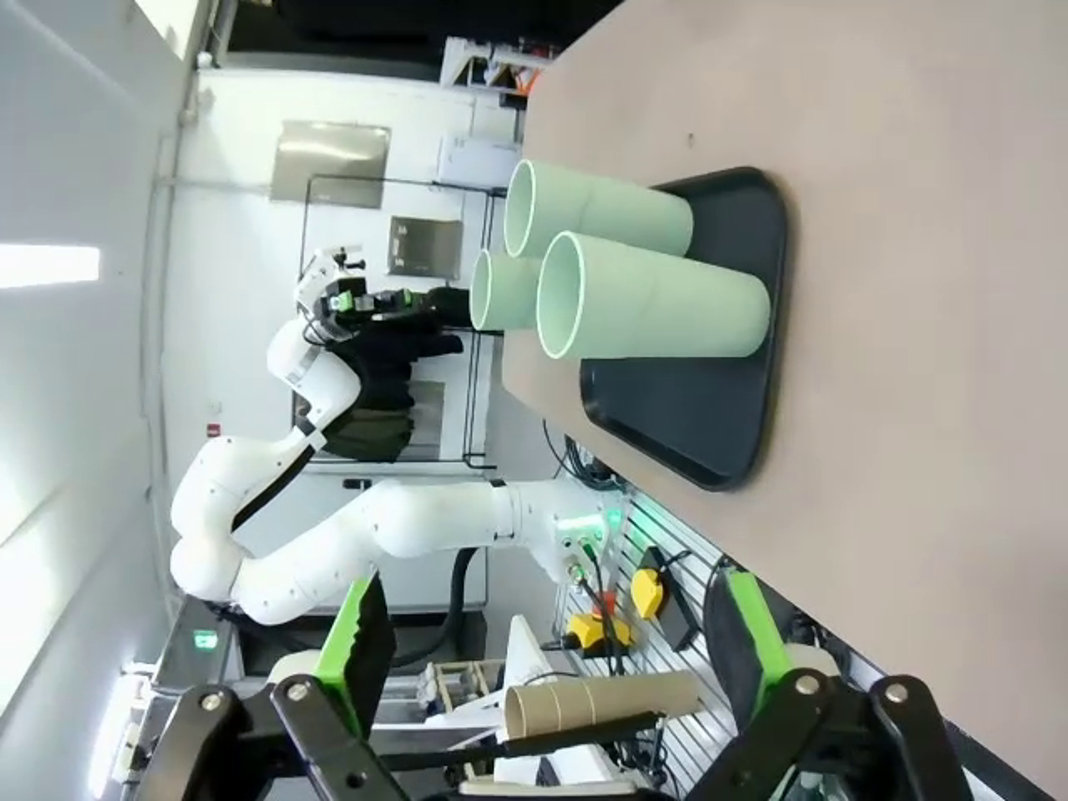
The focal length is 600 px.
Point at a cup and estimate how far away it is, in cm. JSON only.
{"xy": [554, 199], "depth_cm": 46.8}
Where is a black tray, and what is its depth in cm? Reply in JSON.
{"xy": [691, 413], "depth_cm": 53.0}
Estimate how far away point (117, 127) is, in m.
2.465
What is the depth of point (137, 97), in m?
2.594
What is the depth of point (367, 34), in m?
2.066
